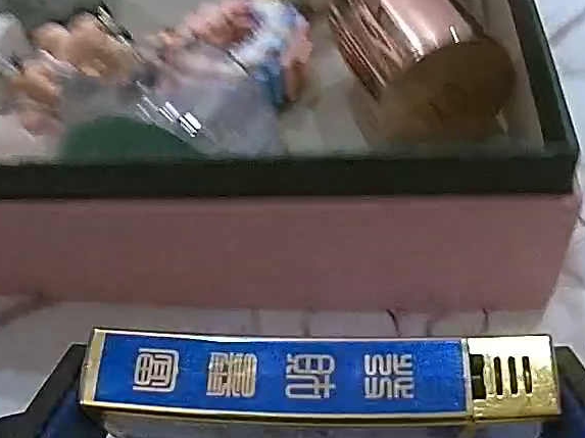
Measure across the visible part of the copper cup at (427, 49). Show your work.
Physical span ≈ 4.0 cm
Edge pixels: (360, 81), (479, 25)
Span in pixels = √((479 - 360)² + (81 - 25)²) = 132 px
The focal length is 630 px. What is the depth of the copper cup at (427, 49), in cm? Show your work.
Depth = focal length × physical span / span in pixels = 630 × 4.0 / 132 = 19.1 cm
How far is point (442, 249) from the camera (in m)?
0.15
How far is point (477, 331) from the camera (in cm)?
16.3
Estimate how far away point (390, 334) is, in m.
0.17
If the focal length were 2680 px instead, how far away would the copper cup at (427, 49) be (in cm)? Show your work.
Depth = focal length × physical span / span in pixels = 2680 × 4.0 / 132 = 81.2 cm
